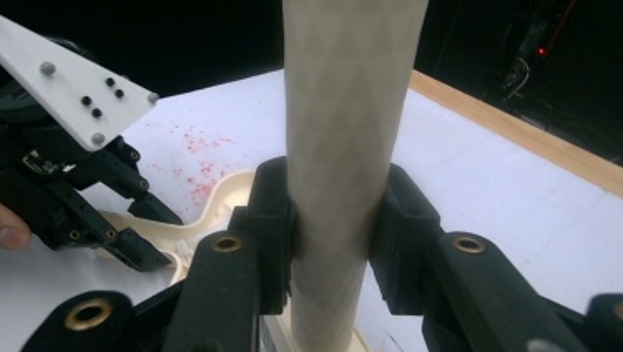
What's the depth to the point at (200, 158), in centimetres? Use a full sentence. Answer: In camera coordinates, the point at (200, 158) has a depth of 35.9 centimetres.
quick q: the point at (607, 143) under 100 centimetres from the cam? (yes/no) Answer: no
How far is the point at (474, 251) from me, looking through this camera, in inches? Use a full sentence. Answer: The point at (474, 251) appears at a camera distance of 2.7 inches.
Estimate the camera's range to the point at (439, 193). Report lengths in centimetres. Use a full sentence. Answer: The point at (439, 193) is at a depth of 34.5 centimetres.
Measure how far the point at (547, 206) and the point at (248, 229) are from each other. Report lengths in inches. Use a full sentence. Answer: The segment joining the point at (547, 206) and the point at (248, 229) has a length of 13.9 inches.
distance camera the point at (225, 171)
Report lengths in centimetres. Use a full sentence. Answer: The depth of the point at (225, 171) is 34.5 centimetres.
